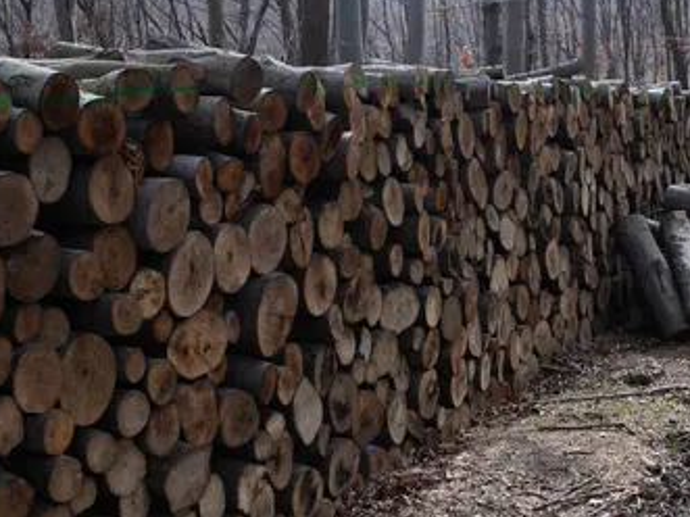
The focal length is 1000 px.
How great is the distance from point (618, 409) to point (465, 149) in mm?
1768

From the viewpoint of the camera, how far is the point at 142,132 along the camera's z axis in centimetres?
356

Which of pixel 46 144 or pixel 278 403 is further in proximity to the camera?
pixel 278 403

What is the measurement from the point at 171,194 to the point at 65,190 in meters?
0.42

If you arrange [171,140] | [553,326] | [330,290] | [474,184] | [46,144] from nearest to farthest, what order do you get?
1. [46,144]
2. [171,140]
3. [330,290]
4. [474,184]
5. [553,326]

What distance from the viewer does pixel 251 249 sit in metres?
4.03

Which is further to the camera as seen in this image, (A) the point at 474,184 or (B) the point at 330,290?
(A) the point at 474,184

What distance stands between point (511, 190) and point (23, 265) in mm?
3899

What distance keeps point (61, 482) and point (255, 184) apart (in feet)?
4.69

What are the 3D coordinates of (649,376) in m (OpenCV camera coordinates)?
(1.97, 0.77, 6.39)

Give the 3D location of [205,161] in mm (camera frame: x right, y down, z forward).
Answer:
(-511, -359, 3737)

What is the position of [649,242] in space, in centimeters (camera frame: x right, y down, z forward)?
(246, -12, 792)

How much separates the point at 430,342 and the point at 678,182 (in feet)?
17.8

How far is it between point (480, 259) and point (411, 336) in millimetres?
1020

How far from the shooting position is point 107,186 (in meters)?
3.31

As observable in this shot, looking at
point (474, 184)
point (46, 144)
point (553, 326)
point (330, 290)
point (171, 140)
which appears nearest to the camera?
point (46, 144)

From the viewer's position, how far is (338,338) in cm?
457

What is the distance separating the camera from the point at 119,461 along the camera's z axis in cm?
345

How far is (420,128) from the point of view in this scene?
5303 mm

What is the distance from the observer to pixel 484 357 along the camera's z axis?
19.4 ft

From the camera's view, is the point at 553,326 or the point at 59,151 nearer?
the point at 59,151

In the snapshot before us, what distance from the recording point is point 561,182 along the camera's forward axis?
7153mm

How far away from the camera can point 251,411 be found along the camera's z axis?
3993mm
